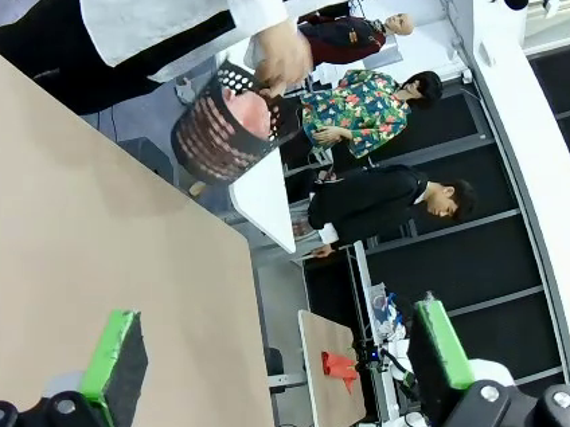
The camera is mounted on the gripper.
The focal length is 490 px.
I want the one farther from the camera, the spot at pixel column 121, row 195 or the spot at pixel column 346, row 375. Reply in plain English.
Answer: For the spot at pixel column 121, row 195 versus the spot at pixel column 346, row 375, the deeper object is the spot at pixel column 346, row 375.
i need the depth for the spot at pixel column 518, row 357
Reply in plain English.
Answer: The estimated depth of the spot at pixel column 518, row 357 from the camera is 4.16 m.
What's the distance between the spot at pixel column 559, row 61 and the spot at pixel column 445, row 294? Reply in plain English.
Answer: From the spot at pixel column 559, row 61 to the spot at pixel column 445, row 294 it is 2.77 m.
How far into the scene is the spot at pixel column 327, row 306, counting from the camera? Reply in plain English.
Answer: The distance from the camera to the spot at pixel column 327, row 306 is 4.33 m.
